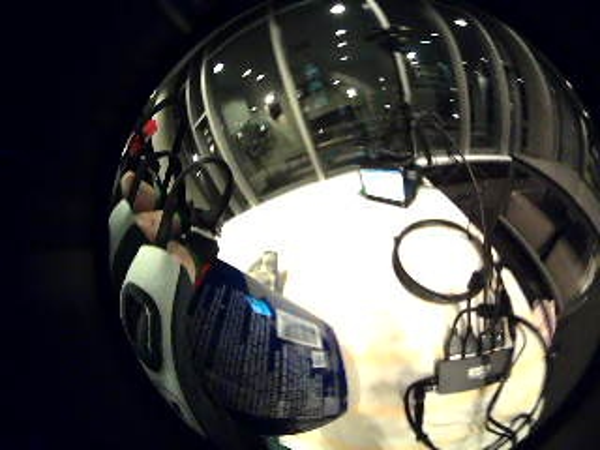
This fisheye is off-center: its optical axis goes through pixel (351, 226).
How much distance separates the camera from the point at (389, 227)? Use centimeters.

Roughly 28.7cm

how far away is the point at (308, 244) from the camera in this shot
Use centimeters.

Roughly 30.8cm

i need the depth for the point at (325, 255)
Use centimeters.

Roughly 27.1cm

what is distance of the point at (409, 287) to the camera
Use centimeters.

Roughly 18.5cm

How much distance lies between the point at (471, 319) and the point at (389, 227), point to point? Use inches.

Roughly 8.3in

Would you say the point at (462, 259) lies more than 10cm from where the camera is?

Yes

